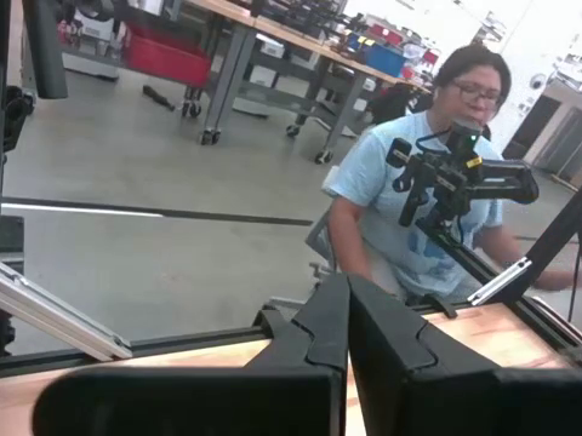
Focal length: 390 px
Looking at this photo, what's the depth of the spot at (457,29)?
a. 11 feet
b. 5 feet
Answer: a
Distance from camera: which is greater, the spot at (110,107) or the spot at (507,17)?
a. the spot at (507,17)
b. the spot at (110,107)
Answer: a
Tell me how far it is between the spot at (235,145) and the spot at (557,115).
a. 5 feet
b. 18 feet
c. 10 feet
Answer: c
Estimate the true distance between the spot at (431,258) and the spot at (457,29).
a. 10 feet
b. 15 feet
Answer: a
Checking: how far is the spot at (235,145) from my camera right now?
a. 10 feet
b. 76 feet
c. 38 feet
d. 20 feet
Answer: a
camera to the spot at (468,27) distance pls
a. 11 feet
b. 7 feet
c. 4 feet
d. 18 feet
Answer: a
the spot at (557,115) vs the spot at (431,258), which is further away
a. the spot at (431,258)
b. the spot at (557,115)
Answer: b
